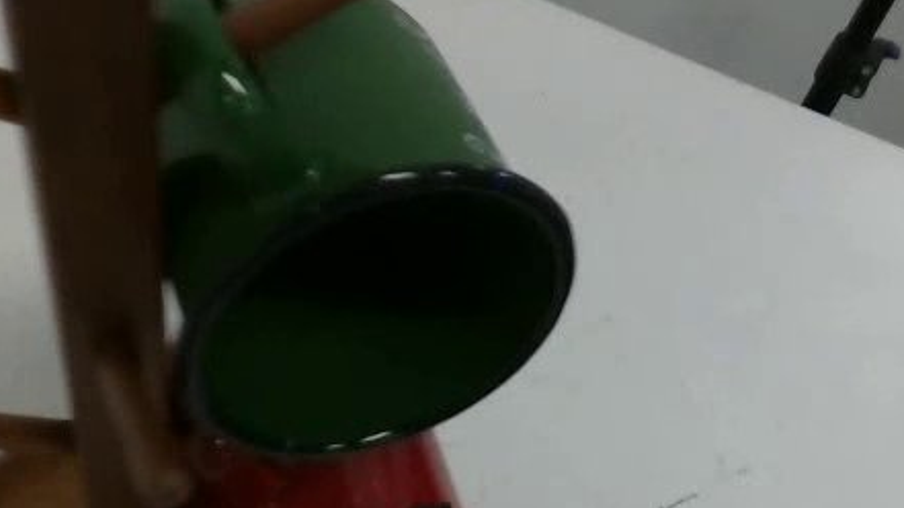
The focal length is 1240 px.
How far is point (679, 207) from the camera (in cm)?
62.0
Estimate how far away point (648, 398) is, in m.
0.55
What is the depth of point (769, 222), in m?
0.63
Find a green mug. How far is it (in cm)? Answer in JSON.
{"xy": [367, 273], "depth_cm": 31.5}
